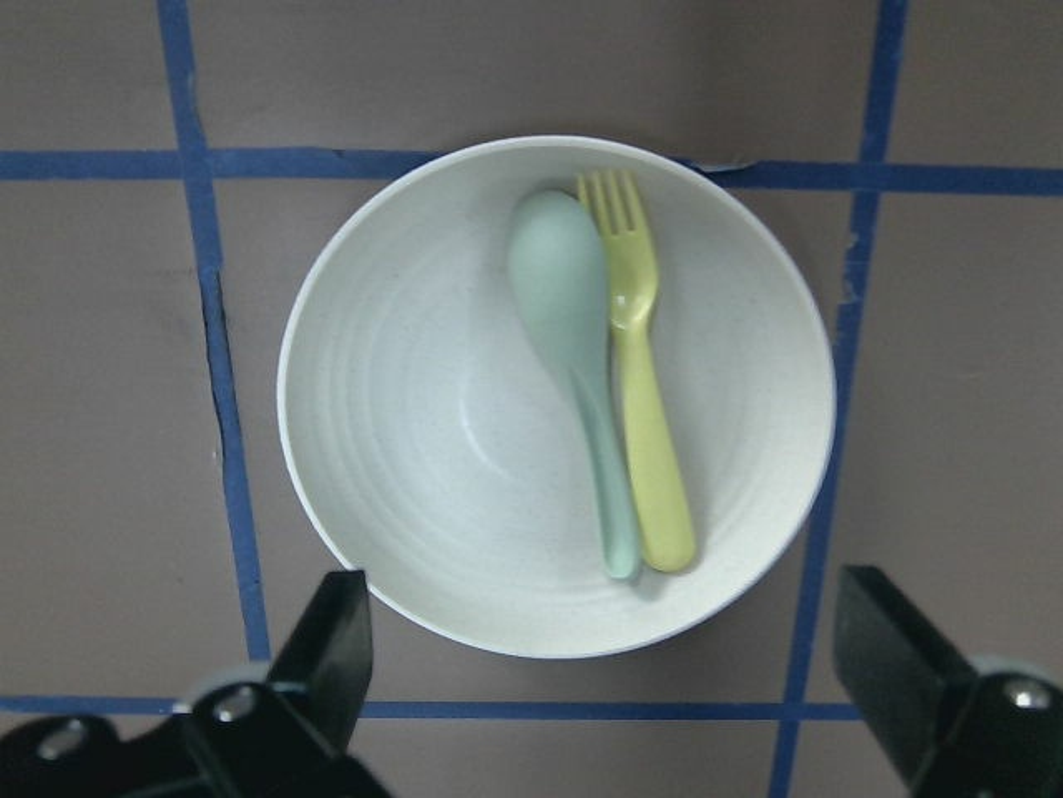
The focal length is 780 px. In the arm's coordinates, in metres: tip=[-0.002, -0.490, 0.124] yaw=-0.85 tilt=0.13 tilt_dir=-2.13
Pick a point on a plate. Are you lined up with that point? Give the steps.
Plate: pixel (434, 444)
Spot straight below the gripper: (569, 380)
Gap right in the picture ≈ -0.053 m
Gap up in the picture ≈ -0.029 m
Picture right, in the arm's axes = (cos(yaw), sin(yaw)) = (cos(-0.85), sin(-0.85)) = (0.660, -0.751)
Picture up, in the arm's axes = (-sin(yaw), cos(yaw)) = (0.751, 0.660)
Move = gap right × picture right + gap up × picture up = -0.053 × (0.660, -0.751) + (-0.029) × (0.751, 0.660) = (-0.057, 0.021) m
Goal = tip + move = (-0.002, -0.490) + (-0.057, 0.021) = (-0.059, -0.469) m
Distance to move = √((-0.057)² + 0.021²) = 0.061 m
Lined up (within 0.02 m)? 0.061 ≥ 0.02, so no
